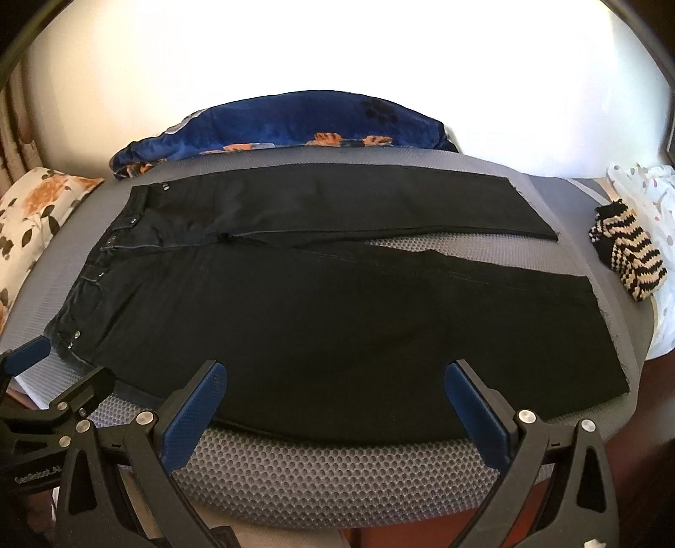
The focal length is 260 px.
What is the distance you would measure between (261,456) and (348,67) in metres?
0.642

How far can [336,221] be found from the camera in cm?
31.4

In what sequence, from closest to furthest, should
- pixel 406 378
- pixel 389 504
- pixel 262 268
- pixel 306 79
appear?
pixel 389 504 < pixel 406 378 < pixel 262 268 < pixel 306 79

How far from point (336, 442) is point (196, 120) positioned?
0.571m

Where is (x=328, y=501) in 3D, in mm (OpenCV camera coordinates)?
(-5, 161, 143)

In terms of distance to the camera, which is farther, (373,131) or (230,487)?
(373,131)

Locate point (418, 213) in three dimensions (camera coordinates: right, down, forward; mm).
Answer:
(113, -96, 334)

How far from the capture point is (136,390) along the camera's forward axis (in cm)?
18.1

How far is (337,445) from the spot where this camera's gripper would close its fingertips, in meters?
0.098

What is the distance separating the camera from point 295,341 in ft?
0.736

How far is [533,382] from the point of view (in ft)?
0.642

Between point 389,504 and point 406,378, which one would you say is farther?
point 406,378

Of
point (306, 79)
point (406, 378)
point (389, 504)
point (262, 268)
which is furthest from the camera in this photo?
point (306, 79)

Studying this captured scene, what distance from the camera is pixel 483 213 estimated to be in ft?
1.152

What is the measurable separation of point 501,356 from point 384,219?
21.6cm

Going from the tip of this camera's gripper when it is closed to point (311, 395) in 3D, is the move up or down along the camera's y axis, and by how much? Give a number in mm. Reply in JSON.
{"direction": "down", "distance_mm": 53}

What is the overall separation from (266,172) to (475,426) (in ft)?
1.359

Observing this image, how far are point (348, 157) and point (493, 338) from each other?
0.404m

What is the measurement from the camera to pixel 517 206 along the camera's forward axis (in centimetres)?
38.7

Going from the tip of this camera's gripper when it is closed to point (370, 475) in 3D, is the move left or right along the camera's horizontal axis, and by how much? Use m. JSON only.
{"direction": "right", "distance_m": 0.025}

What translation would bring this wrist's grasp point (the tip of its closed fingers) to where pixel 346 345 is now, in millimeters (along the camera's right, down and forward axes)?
(8, 17, 94)

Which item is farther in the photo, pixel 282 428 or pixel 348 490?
pixel 282 428

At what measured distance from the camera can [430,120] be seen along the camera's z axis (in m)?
0.480

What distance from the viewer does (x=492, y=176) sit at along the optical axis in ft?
1.460

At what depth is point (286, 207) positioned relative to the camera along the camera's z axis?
32.1 centimetres

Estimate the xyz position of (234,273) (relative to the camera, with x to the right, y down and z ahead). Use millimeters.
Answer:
(-108, -11, 263)

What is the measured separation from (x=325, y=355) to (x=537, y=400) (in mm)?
221
